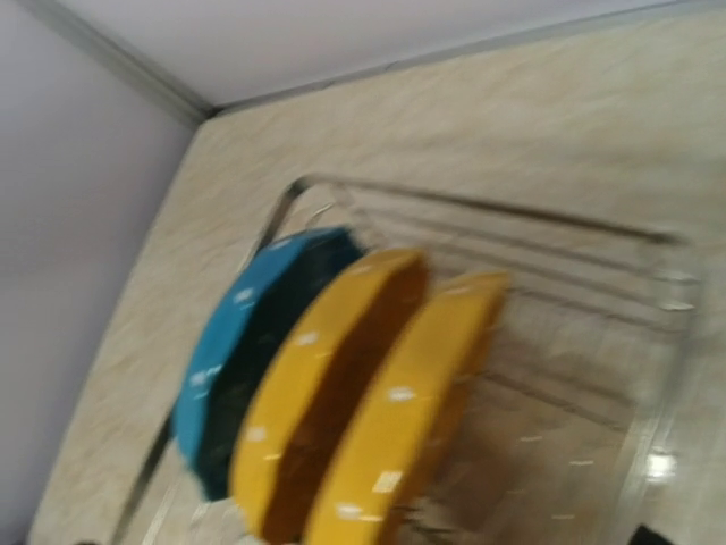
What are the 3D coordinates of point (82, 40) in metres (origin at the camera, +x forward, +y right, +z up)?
(0.773, -0.406, 0.343)

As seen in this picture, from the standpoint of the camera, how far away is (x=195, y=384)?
11.17 inches

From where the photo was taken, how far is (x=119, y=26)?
2.503 feet

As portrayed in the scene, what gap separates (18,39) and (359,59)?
486 millimetres

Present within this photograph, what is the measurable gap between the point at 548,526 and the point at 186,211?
632 millimetres

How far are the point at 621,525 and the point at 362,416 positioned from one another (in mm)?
193

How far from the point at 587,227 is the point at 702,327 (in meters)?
0.11

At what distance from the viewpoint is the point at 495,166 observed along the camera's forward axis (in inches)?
18.65

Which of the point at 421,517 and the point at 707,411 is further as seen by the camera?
the point at 421,517

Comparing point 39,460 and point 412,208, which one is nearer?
point 412,208

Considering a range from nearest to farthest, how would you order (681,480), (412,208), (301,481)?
(301,481)
(681,480)
(412,208)

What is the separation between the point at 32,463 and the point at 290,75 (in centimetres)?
66.8

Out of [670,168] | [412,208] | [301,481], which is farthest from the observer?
[412,208]

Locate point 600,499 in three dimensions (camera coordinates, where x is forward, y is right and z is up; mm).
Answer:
(309, 142, -131)

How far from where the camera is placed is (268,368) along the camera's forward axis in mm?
308

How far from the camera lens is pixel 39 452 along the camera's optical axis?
0.76 m

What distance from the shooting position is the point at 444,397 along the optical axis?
204mm

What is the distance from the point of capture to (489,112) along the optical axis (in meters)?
0.51

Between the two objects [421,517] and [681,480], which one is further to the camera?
[421,517]

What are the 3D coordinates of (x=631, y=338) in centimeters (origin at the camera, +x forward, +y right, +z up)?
(34.0, 17.1, -4.1)

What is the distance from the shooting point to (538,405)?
360mm

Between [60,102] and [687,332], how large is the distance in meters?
0.82

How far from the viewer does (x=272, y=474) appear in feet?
0.79
